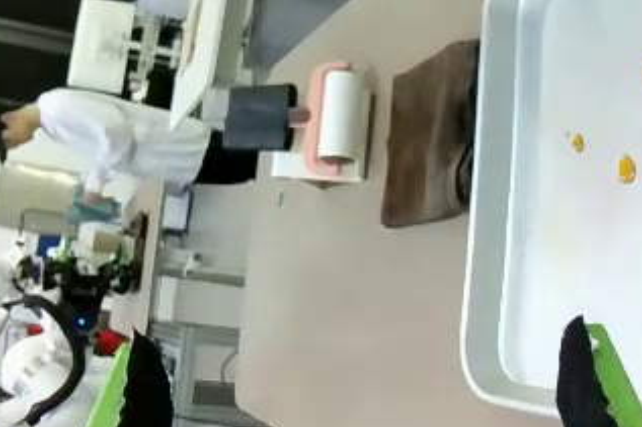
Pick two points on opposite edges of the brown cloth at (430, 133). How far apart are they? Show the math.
Physical size ≈ 16.5 cm
Edges: (423, 224), (438, 53)
Size in pixels = √((438 - 423)² + (224 - 53)²) = 172 px
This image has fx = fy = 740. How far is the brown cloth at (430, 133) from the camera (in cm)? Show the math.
Distance from the camera = focal length × physical size / size in pixels = 740 × 16.5 / 172 = 71.0 cm
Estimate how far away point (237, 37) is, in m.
2.12
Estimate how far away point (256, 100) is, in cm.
90.6
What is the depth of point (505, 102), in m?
0.58
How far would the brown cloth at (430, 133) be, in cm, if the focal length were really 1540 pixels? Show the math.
Distance from the camera = focal length × physical size / size in pixels = 1540 × 16.5 / 172 = 147.7 cm
